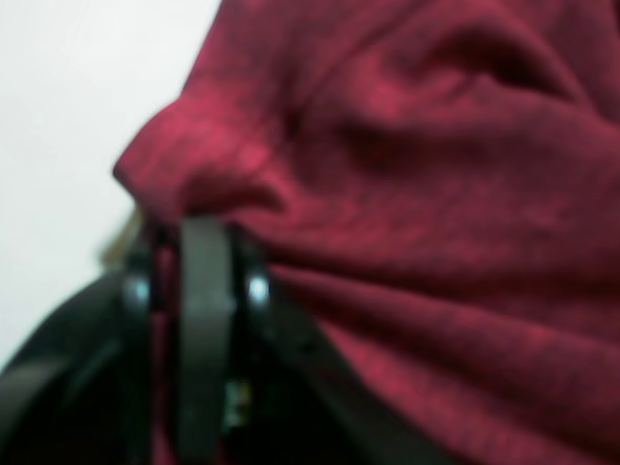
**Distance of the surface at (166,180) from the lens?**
11.5 centimetres

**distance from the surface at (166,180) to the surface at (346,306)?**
4.4 centimetres

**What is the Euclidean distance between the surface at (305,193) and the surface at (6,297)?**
6.9 centimetres

